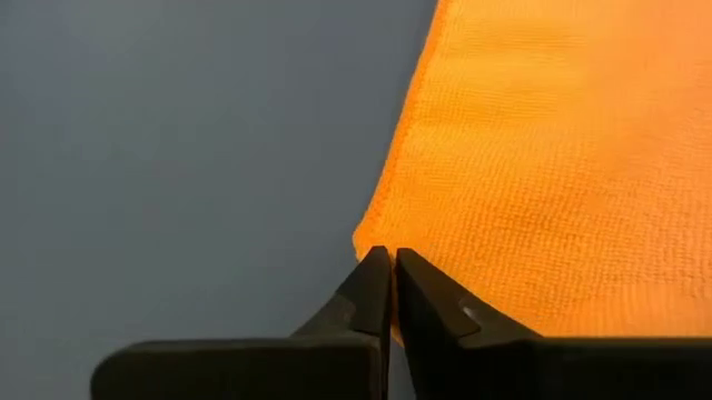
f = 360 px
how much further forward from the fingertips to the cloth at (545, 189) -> 2.4 centimetres
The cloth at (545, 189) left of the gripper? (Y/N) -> N
